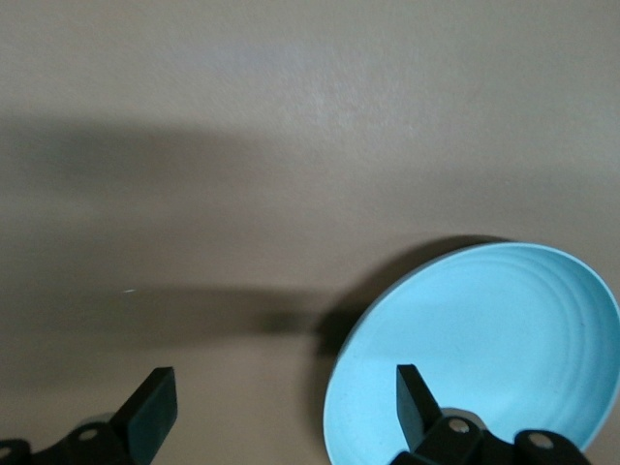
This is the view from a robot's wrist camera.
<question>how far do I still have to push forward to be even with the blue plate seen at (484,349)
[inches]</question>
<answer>2.8</answer>
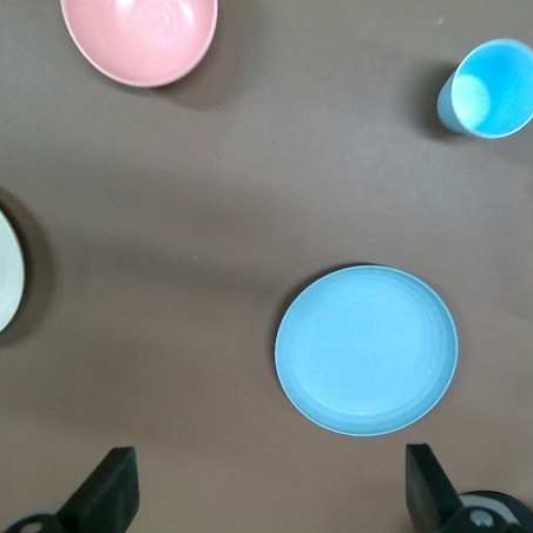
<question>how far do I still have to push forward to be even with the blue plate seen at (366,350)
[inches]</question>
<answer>13.6</answer>
